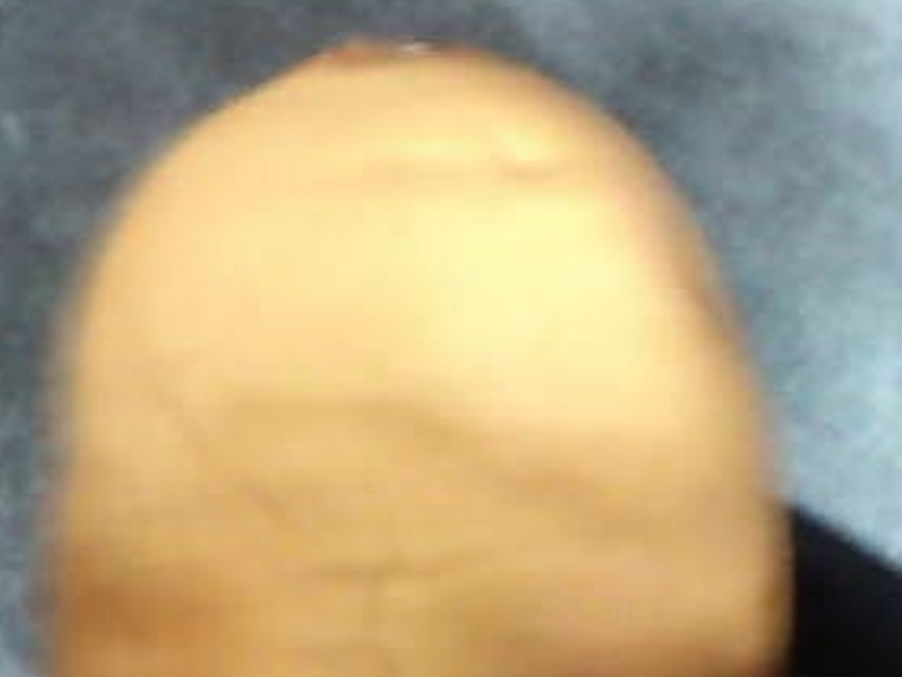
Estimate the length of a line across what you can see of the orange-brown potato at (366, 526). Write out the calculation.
Real span ≈ 5.4 cm
Endpoints: (40, 526), (784, 526)
Apparent span = 784 − 40 = 744 px
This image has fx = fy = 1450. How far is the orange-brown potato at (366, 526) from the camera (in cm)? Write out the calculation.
Distance = focal length × real span / apparent span = 1450 × 5.4 / 744 = 10.5 cm
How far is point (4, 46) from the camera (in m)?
0.15
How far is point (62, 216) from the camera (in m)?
0.15
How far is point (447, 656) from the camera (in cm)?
9.6
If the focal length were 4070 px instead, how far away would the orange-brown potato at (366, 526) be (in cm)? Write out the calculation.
Distance = focal length × real span / apparent span = 4070 × 5.4 / 744 = 29.5 cm
